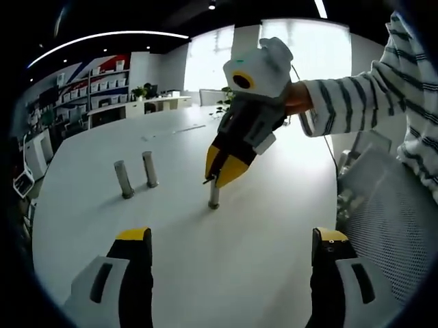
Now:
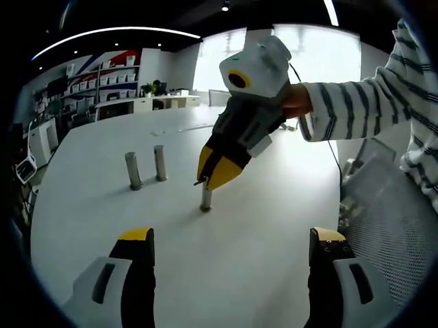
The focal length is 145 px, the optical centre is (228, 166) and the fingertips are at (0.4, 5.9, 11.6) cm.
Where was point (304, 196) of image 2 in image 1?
[302, 191]
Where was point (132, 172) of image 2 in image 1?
[122, 181]
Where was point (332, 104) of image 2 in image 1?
[331, 100]
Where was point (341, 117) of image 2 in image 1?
[340, 112]
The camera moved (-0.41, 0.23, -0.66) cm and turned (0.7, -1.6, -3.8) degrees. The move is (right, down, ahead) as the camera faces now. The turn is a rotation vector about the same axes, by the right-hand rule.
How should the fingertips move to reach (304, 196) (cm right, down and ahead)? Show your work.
Match in image 1: (302, 191)
Lens distortion: too large to triangulate
Estimated depth ~ 27.6 cm
Right of the camera ~ 16.4 cm
Down from the camera ~ 6.4 cm
From the fingertips = (right, down, depth) - fingertips = (16.4, 6.4, 27.6) - (0.4, 5.9, 11.6) = (16.0, 0.5, 16.0) cm
Is that point where the fingertips would close? no
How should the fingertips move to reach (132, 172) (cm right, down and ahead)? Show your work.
Match in image 1: (122, 181)
Lens distortion: too large to triangulate
Estimated depth ~ 20.2 cm
Right of the camera ~ -16.1 cm
Down from the camera ~ 1.0 cm
From the fingertips = (right, down, depth) - fingertips = (-16.1, 1.0, 20.2) - (0.4, 5.9, 11.6) = (-16.5, -4.9, 8.6) cm
Is that point where the fingertips would close? no
